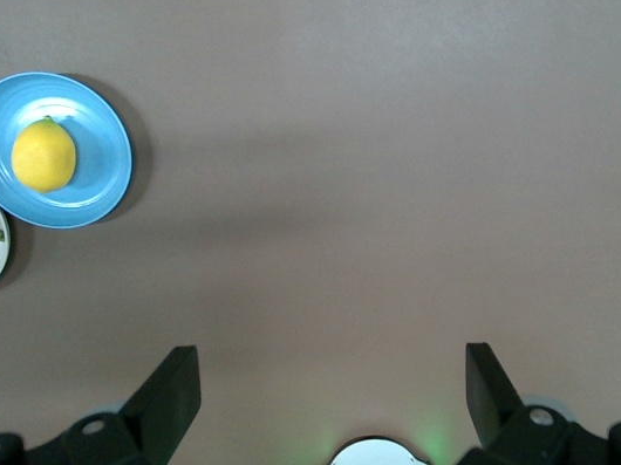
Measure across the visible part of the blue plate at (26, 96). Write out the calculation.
Actual size ≈ 19.6 cm
Edge pixels: (59, 75), (59, 227)
Size in pixels = 227 - 75 = 152 px
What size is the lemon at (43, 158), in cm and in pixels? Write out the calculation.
Actual size ≈ 7.5 cm
Edge pixels: (21, 181), (68, 133)
Size in pixels = √((68 - 21)² + (181 - 133)²) = 67 px
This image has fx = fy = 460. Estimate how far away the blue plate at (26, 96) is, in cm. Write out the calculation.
Depth = focal length × actual size / size in pixels = 460 × 19.6 / 152 = 59.3 cm
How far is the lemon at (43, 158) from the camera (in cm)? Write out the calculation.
Depth = focal length × actual size / size in pixels = 460 × 7.5 / 67 = 51.5 cm
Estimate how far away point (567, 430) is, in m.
0.10
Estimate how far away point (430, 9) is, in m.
0.56
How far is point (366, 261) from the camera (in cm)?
63.5
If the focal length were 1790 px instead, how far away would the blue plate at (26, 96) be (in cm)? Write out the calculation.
Depth = focal length × actual size / size in pixels = 1790 × 19.6 / 152 = 230.8 cm
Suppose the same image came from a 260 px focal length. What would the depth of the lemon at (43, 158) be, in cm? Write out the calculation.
Depth = focal length × actual size / size in pixels = 260 × 7.5 / 67 = 29.1 cm
